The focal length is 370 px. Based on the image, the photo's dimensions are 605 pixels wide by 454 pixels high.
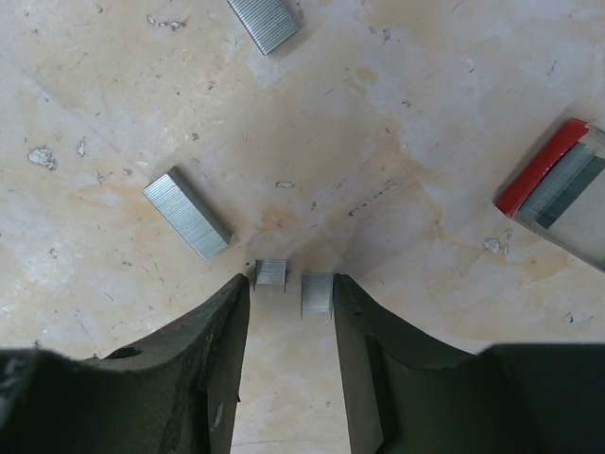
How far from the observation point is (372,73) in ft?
0.386

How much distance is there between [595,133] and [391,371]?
0.393ft

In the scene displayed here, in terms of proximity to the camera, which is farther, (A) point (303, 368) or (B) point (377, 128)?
(A) point (303, 368)

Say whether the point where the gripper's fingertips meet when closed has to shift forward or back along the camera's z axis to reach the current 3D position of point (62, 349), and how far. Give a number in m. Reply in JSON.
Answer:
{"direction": "forward", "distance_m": 0.019}

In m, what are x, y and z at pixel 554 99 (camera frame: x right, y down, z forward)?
(0.084, -0.043, 0.122)

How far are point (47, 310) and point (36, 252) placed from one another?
0.097ft

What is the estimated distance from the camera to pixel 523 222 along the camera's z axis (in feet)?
0.441

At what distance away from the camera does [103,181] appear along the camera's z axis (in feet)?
0.434

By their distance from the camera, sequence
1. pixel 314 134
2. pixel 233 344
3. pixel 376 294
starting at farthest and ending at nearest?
pixel 376 294
pixel 314 134
pixel 233 344

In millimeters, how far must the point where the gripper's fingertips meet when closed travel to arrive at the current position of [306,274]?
6

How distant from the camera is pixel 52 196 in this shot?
0.135 m

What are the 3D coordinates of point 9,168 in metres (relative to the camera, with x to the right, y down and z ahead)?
(-0.104, -0.022, 0.130)

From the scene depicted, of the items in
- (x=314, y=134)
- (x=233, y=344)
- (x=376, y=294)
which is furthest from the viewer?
(x=376, y=294)

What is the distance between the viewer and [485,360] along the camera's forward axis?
0.038 meters

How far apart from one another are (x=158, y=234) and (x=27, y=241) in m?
0.052

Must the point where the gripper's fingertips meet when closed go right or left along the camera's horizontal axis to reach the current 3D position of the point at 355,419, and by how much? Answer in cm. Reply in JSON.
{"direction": "right", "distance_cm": 1.7}

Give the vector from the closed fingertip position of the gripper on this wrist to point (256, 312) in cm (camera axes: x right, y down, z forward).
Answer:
(-1.6, 1.5, 1.1)

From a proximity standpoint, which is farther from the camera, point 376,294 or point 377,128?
point 376,294

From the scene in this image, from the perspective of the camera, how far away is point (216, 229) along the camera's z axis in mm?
134

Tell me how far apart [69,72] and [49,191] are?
1.74 inches

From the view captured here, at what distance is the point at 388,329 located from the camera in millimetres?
88

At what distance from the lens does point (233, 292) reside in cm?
11.7

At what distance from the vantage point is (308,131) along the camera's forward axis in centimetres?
12.6

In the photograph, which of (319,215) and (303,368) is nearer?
(319,215)

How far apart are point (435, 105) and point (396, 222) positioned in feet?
0.144

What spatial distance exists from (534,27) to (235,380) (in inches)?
5.56

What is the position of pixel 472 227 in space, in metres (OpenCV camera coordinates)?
(0.066, -0.001, 0.143)
